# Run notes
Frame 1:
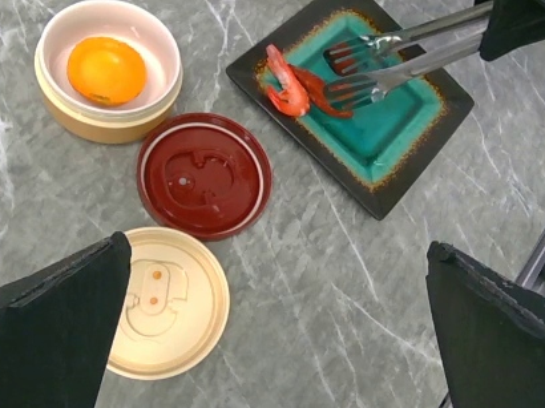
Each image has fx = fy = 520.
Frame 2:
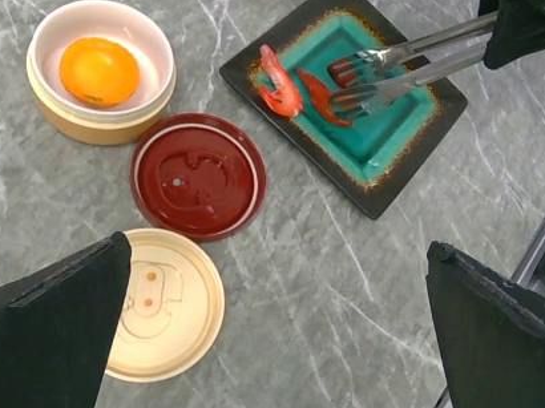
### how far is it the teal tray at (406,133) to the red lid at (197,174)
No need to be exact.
0.23m

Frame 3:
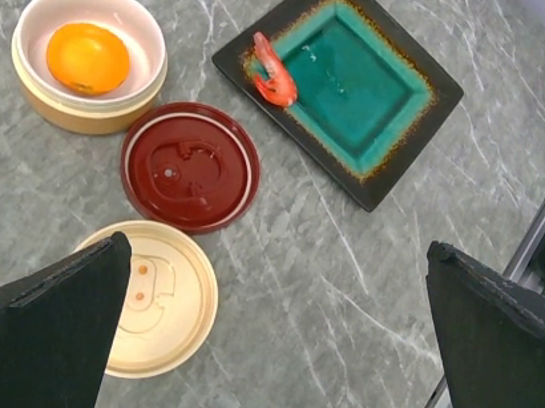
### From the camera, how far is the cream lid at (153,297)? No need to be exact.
0.40m

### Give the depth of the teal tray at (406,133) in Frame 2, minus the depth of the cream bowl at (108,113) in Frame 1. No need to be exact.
0.15m

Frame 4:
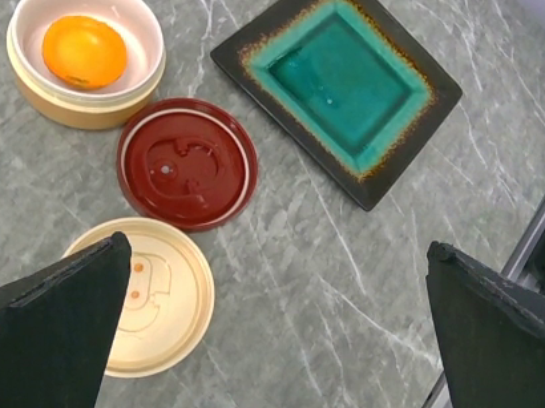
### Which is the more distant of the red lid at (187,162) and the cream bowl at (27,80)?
the red lid

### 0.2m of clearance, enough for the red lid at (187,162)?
yes

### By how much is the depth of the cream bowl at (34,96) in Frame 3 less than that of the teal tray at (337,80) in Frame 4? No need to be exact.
0.14m

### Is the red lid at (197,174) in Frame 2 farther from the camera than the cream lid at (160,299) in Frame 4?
yes

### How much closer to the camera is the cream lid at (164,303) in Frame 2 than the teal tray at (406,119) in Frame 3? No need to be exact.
0.14m

